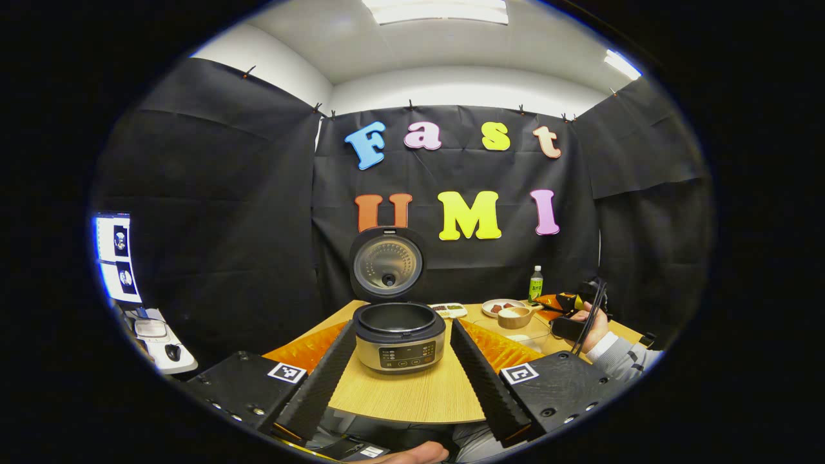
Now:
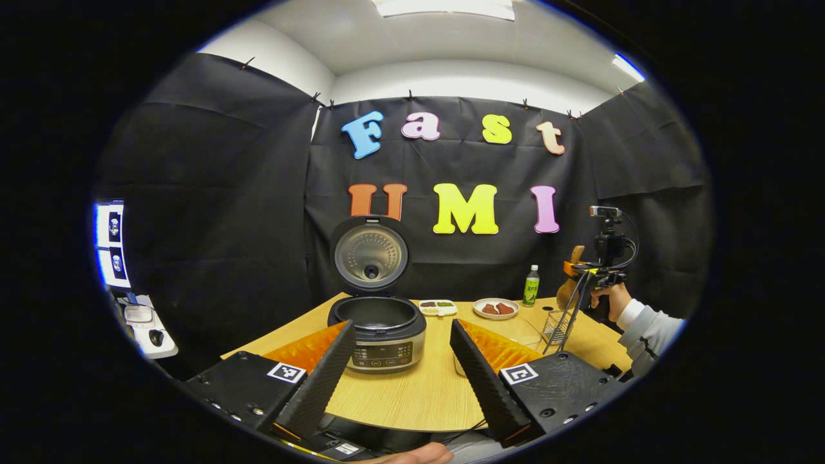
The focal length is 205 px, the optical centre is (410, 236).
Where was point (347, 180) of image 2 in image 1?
[353, 191]
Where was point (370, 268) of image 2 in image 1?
[388, 276]
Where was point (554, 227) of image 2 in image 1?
[554, 228]
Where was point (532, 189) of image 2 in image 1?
[532, 193]
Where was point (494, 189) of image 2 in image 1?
[495, 195]
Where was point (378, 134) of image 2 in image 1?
[381, 144]
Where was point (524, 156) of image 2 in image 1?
[523, 161]
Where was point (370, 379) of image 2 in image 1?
[396, 379]
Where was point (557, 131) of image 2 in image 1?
[553, 135]
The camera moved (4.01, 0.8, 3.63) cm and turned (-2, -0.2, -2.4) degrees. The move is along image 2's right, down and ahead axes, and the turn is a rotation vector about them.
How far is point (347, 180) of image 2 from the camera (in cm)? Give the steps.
In image 1: (353, 191)
Lens distortion: too large to triangulate
Depth ≈ 101.7 cm
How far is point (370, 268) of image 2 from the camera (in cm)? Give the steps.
In image 1: (388, 276)
Lens distortion: small
With the camera's turn undone = (388, 276) rotated by (2, 0.2, 2.4) degrees = (387, 268)
Disparity in x = 387 - 370 = 17 px
Pixels from centre = 387 - 410 = -23 px
Depth = (focal length · move right - pixels from centre · move ahead) / disparity = (205 · 4.01 - (-23) · 3.63) / 17 = (822.05 - (-83.49)) / 17 = 905.54 / 17 = 53.3 cm
